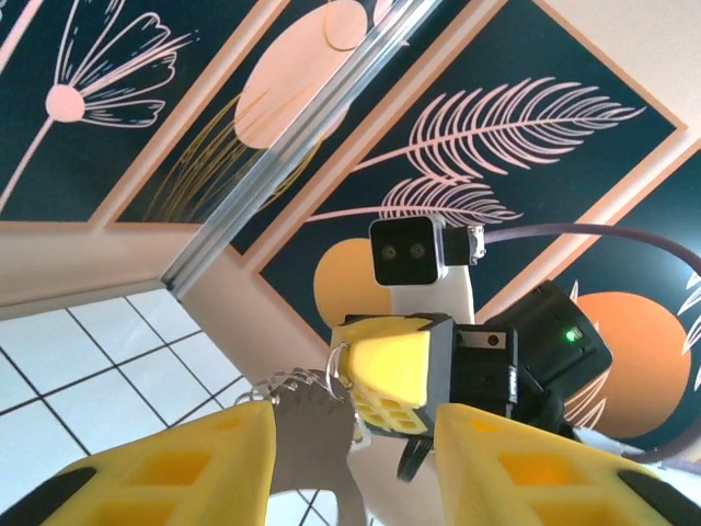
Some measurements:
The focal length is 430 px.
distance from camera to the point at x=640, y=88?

617 mm

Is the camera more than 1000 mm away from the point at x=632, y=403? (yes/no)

No

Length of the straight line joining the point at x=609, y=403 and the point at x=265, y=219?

632 mm

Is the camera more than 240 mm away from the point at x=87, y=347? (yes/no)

Yes

